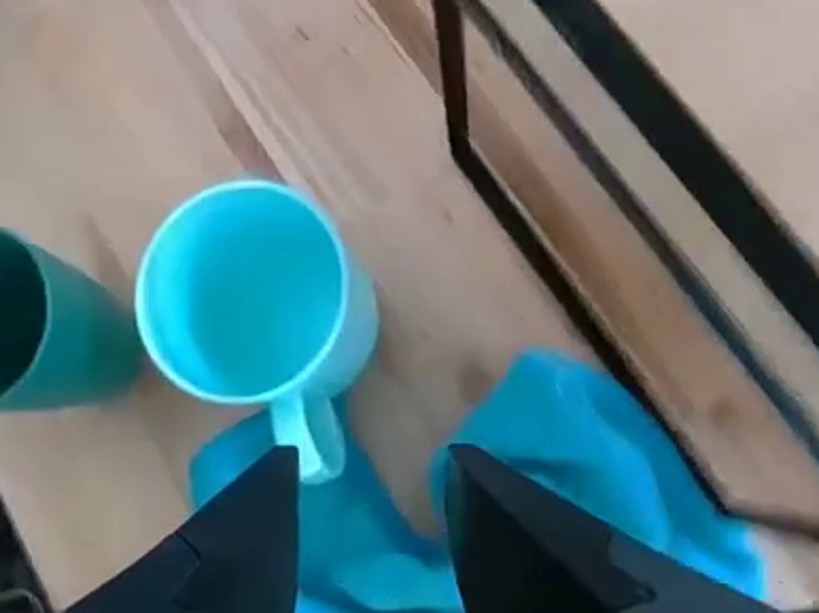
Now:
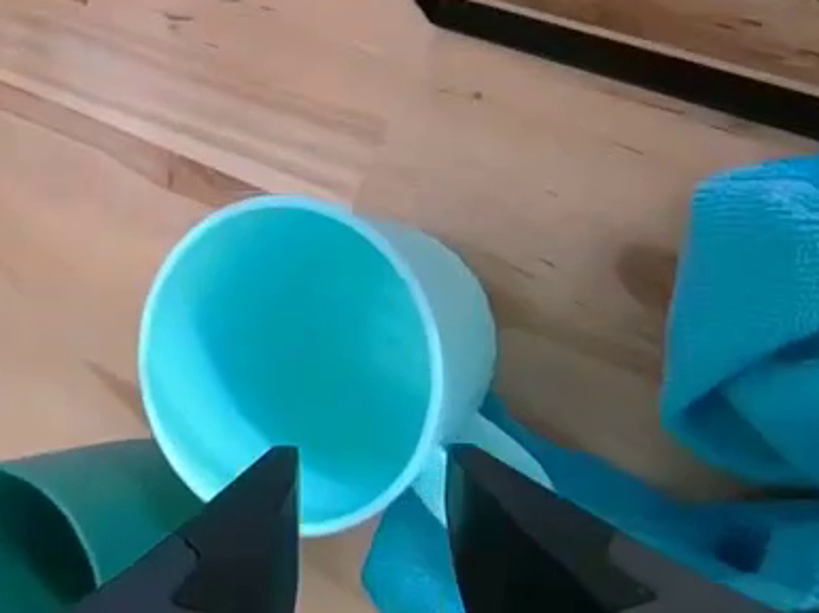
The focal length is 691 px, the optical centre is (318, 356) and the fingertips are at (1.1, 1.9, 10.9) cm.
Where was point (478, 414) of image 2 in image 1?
[329, 400]
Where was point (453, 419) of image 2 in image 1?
[313, 389]
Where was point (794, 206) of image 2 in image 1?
[565, 387]
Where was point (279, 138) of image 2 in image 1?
[314, 152]
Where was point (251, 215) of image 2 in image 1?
[282, 198]
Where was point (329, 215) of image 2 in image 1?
[327, 230]
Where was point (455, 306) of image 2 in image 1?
[356, 329]
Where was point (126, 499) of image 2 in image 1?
[80, 316]
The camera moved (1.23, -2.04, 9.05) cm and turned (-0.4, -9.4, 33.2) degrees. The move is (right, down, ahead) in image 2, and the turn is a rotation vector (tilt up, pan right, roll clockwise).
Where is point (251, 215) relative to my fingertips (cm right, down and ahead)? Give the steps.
In image 1: (282, 198)
Lens distortion: small
With the camera's turn undone = (282, 198) rotated by (0.4, 9.4, -33.2) degrees = (307, 208)
Disparity in x = 307 − 251 = 56 px
Pixels from centre = 307 − 318 = -11 px
Depth = (focal length × move right − pixels from centre × move ahead) ÷ disparity = (691 × 1.23 − (-11) × 9.05) ÷ 56 = (849.93 − (-99.55)) ÷ 56 = 949.48 ÷ 56 = 17.0 cm
Right of the camera = (x − centre x) × depth ÷ focal length = (251 − 318) × 17.0 ÷ 691 = -1.6 cm
Down from the camera = (y − centre y) × depth ÷ focal length = (215 − 356) × 17.0 ÷ 691 = -3.5 cm
From the fingertips = (right, down, depth) − fingertips = (-1.6, -3.5, 17.0) − (1.1, 1.9, 10.9) = (-2.7, -5.4, 6.1) cm
If I closed now, would that point be between the fingertips? no
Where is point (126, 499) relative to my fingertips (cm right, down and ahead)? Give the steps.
In image 1: (80, 316)
Lens distortion: small
With the camera's turn undone = (80, 316) rotated by (0.4, 9.4, -33.2) degrees = (210, 413)
Disparity in y = 413 − 499 = -86 px
Pixels from centre = 413 − 356 = 57 px
Depth = (focal length × move down − pixels from centre × move ahead) ÷ disparity = (691 × (-2.04) − 57 × 9.05) ÷ (-86) = (-1409.64 − 515.85) ÷ (-86) = -1925.49 ÷ (-86) = 22.4 cm
Right of the camera = (x − centre x) × depth ÷ focal length = (126 − 318) × 22.4 ÷ 691 = -6.2 cm
Down from the camera = (y − centre y) × depth ÷ focal length = (499 − 356) × 22.4 ÷ 691 = 4.6 cm
From the fingertips = (right, down, depth) − fingertips = (-6.2, 4.6, 22.4) − (1.1, 1.9, 10.9) = (-7.3, 2.7, 11.5) cm
If I closed now, would that point be between the fingertips? no
